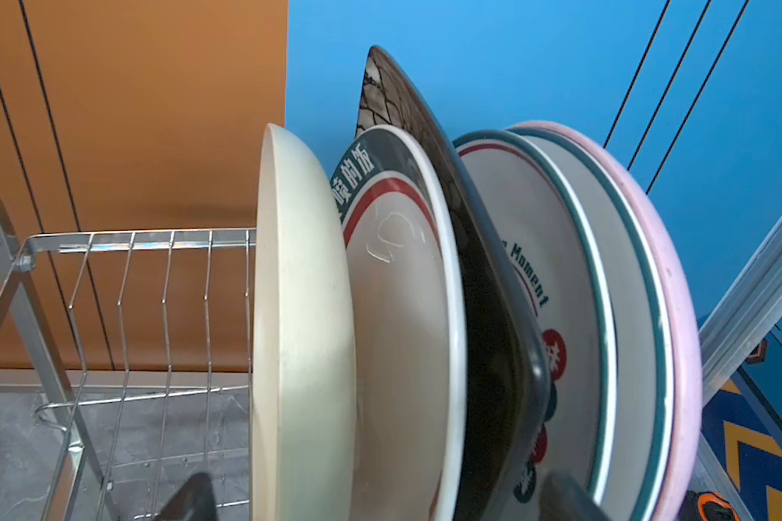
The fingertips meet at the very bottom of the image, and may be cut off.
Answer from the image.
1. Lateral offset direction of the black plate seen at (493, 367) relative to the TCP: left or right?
Right.
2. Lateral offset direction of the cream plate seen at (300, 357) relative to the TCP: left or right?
Left.
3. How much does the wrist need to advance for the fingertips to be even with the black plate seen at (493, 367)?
Around 0.035 meters.
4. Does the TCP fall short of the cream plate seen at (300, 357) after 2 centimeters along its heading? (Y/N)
Y.
